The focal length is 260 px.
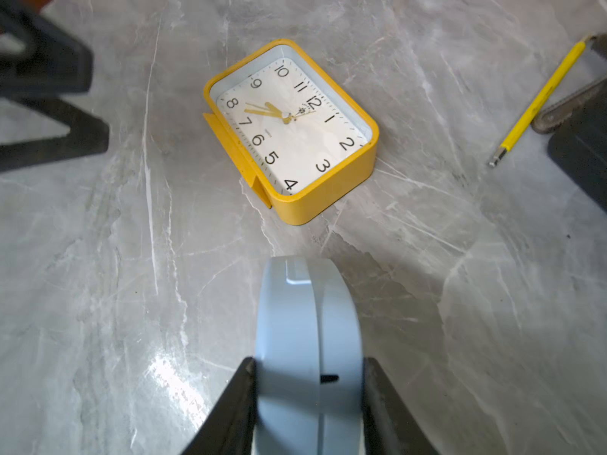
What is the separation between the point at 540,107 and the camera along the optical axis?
0.729 ft

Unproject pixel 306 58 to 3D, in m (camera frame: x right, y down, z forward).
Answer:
(0.003, -0.142, 0.230)

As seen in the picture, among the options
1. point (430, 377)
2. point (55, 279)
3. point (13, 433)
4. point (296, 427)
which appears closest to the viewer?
point (296, 427)

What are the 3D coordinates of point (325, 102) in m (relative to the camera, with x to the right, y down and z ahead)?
(0.020, -0.103, 0.224)

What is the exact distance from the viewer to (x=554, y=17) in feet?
0.868

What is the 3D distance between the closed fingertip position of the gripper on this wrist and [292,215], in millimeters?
121

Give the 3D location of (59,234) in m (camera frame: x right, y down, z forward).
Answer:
(-0.231, 0.006, 0.246)

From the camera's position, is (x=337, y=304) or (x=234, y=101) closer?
(x=337, y=304)

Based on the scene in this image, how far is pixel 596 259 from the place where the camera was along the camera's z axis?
0.598 feet

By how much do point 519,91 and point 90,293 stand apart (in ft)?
1.388

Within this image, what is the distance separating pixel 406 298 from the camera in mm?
189

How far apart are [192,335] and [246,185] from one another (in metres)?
0.126

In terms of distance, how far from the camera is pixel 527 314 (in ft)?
0.579

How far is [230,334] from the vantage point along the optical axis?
7.72 inches

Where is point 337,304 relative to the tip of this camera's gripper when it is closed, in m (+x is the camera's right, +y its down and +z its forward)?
(0.011, -0.023, 0.003)

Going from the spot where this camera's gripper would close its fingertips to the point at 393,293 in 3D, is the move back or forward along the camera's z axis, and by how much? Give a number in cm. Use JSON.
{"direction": "forward", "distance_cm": 9.7}

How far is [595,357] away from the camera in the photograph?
16.3 centimetres

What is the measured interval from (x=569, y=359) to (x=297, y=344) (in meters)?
0.198

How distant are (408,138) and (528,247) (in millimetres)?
124

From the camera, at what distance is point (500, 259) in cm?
19.0

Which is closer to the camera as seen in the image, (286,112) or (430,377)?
(430,377)

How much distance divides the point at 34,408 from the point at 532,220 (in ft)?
1.323

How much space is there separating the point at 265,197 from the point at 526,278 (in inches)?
7.98

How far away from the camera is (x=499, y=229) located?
7.79 inches

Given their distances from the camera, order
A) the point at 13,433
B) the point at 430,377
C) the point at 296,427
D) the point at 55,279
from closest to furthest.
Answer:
1. the point at 296,427
2. the point at 430,377
3. the point at 13,433
4. the point at 55,279

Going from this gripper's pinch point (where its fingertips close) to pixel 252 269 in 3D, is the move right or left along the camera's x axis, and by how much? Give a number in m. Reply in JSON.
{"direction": "left", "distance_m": 0.044}

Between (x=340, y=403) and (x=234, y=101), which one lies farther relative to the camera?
(x=234, y=101)
